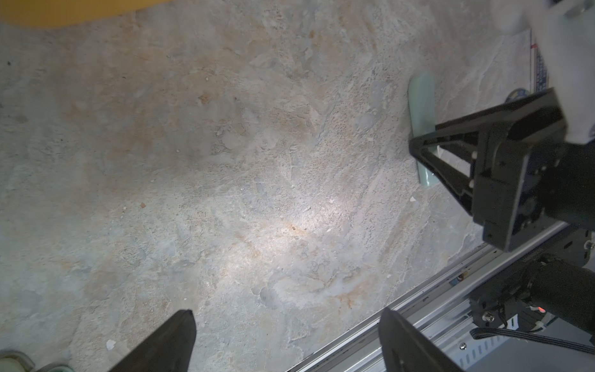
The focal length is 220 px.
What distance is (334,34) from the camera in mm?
171

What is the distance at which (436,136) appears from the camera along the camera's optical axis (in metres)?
0.185

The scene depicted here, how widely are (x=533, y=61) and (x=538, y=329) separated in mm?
347

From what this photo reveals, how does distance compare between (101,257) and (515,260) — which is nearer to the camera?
(101,257)

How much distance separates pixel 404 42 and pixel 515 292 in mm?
329

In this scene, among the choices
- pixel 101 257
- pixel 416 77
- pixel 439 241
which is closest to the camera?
pixel 101 257

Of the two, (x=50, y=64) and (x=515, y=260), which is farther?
(x=515, y=260)

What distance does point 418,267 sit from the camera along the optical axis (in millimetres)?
248

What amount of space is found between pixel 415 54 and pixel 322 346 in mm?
283

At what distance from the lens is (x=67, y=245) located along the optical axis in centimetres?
14.4

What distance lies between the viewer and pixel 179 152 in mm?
154

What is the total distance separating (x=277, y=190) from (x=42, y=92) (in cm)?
15.8

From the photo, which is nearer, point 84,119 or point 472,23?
point 84,119

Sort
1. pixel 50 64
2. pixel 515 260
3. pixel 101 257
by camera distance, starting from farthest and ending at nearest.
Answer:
pixel 515 260 → pixel 101 257 → pixel 50 64

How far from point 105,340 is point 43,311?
0.048m

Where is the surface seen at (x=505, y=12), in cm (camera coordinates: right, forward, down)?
(19.0, 21.3, -14.9)

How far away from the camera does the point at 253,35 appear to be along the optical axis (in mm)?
154

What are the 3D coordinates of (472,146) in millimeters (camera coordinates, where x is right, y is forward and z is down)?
(134, 172, -28)

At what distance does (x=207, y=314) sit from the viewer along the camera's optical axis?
0.185 metres

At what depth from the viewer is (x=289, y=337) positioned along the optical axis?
21.6 cm

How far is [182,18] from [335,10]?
108mm

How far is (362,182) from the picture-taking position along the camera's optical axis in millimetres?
205

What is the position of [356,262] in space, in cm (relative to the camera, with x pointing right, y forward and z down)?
(6.0, 22.1, 7.4)
